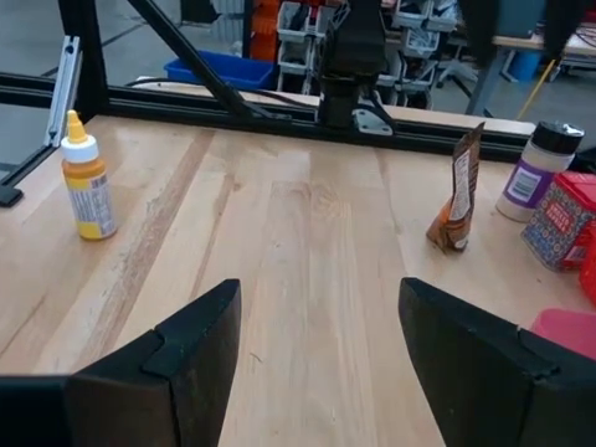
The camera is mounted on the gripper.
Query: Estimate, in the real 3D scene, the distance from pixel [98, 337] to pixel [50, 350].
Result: approximately 1.3 inches
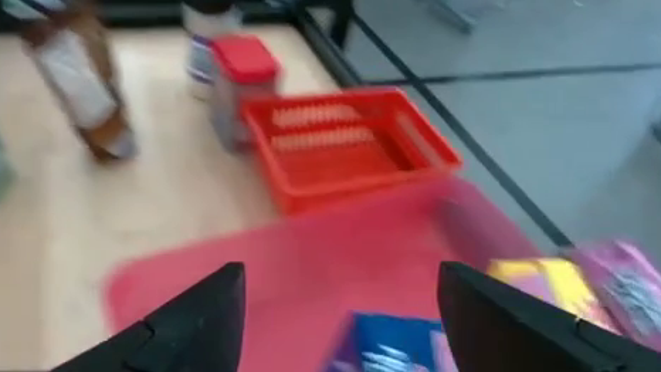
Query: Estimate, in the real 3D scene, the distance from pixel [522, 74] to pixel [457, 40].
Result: approximately 16.7 inches
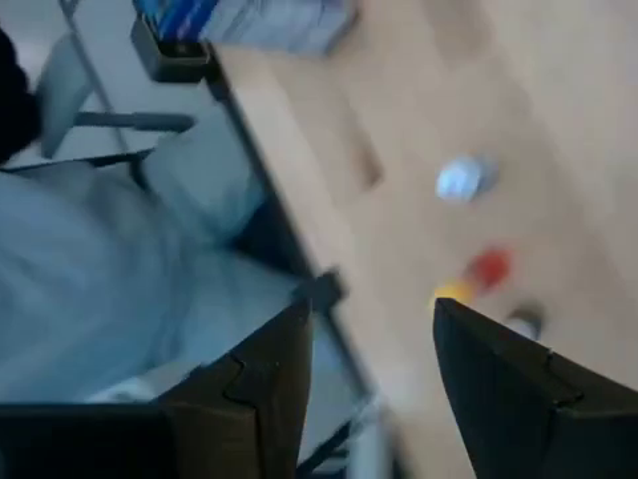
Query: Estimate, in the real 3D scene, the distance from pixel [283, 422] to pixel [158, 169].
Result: approximately 30.9 inches
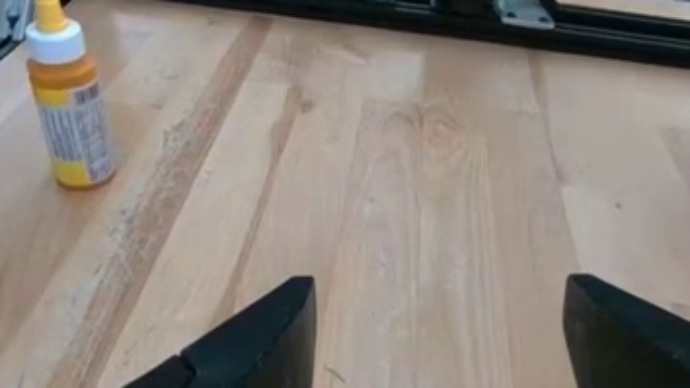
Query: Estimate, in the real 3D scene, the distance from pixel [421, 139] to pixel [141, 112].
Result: approximately 7.8 inches
